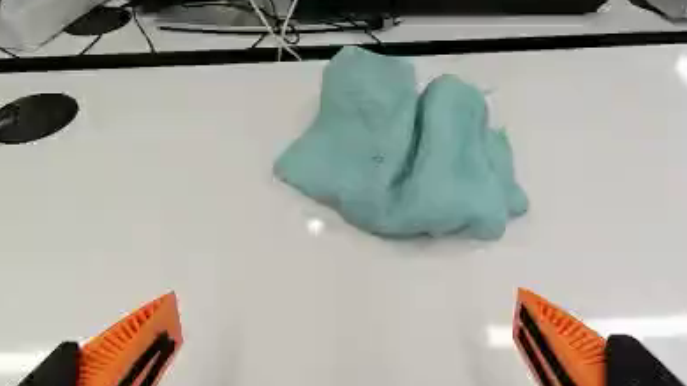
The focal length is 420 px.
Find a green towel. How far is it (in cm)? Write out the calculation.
Location: (406, 161)
Endpoints: (321, 107), (524, 213)
Size in the image = sqrt((524 - 321)^2 + (213 - 107)^2) = 229 px
Actual size: about 20.8 cm
Distance from the camera = focal length * actual size / size in the image = 420 * 20.8 / 229 = 38.1 cm
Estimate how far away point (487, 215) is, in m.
0.331
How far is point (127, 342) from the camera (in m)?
0.142
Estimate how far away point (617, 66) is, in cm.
52.4
